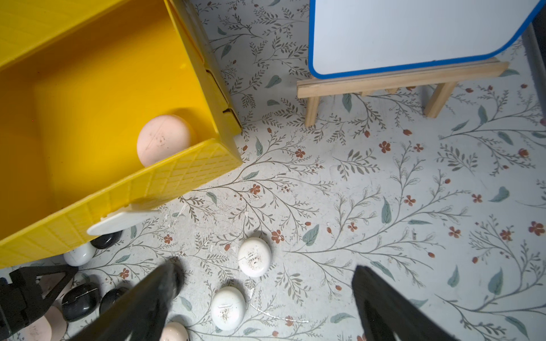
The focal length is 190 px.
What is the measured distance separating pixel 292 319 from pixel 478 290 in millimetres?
242

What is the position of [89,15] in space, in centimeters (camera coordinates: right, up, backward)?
(-11.5, 9.3, -12.5)

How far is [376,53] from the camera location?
214 mm

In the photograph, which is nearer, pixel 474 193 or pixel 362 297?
pixel 362 297

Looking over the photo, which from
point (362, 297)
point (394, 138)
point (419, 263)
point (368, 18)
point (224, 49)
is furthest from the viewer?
point (224, 49)

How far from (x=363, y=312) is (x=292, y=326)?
0.760 ft

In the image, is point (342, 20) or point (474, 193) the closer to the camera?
point (342, 20)

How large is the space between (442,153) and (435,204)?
0.074 metres

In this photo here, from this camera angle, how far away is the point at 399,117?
302 mm

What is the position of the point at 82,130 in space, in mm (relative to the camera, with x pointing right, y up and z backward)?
(-179, 33, -187)

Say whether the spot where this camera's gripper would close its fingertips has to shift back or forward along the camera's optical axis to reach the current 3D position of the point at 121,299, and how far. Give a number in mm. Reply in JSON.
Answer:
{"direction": "back", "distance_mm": 24}

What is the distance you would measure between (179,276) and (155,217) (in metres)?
0.101

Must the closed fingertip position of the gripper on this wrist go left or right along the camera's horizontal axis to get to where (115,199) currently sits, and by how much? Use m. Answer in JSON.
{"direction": "left", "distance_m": 0.090}

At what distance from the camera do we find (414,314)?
0.063 m

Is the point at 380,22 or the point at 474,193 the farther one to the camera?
the point at 474,193

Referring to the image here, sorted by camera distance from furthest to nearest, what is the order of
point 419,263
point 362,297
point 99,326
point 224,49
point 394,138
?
1. point 224,49
2. point 394,138
3. point 419,263
4. point 362,297
5. point 99,326

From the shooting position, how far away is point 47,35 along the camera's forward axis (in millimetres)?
130

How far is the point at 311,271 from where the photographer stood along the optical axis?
0.907 ft

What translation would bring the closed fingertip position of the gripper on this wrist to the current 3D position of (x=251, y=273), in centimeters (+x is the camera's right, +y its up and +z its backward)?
(-1.9, -8.9, -17.4)

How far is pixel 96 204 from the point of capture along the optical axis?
11.0cm

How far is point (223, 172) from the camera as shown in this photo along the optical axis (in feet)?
0.519

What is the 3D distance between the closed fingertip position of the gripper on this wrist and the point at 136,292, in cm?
5.5

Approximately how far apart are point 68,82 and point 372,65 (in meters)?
0.336

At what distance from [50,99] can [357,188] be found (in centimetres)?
38.7

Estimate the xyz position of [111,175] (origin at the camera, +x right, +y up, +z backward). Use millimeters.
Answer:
(-140, -7, -174)

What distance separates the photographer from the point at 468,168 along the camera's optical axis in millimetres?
275

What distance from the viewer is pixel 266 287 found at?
0.924 feet
